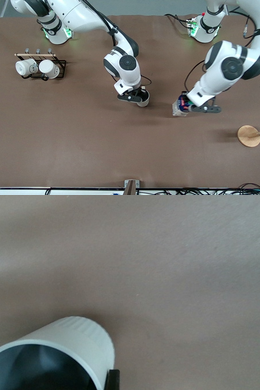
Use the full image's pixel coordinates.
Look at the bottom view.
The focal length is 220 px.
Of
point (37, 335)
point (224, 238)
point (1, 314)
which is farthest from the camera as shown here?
point (1, 314)

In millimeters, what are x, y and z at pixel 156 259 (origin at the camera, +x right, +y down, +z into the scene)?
(25, -31, 215)

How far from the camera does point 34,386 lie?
186 mm

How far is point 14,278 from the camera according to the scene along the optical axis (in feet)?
0.74

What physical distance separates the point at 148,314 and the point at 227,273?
0.08m

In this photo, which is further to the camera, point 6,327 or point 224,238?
point 6,327

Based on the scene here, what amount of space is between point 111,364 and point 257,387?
0.483 feet

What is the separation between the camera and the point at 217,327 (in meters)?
0.22

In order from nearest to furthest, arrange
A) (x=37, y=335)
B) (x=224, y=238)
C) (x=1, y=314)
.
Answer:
1. (x=37, y=335)
2. (x=224, y=238)
3. (x=1, y=314)

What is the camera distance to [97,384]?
129mm

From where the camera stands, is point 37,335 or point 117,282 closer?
point 37,335

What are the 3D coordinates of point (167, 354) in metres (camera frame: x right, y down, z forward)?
(0.037, 0.062, 0.221)

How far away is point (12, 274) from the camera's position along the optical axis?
0.23 metres

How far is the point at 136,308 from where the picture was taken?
0.720ft

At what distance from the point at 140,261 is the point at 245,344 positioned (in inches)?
5.06

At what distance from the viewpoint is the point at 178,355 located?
220mm

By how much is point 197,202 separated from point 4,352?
201 mm

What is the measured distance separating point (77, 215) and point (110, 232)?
3.7cm

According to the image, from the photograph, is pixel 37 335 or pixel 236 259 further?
pixel 236 259

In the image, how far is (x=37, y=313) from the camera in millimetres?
227

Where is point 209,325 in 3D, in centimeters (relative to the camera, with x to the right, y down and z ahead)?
(7.6, 3.1, 21.6)

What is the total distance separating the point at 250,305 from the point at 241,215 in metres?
0.08

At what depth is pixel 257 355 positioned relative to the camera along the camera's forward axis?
0.22 metres
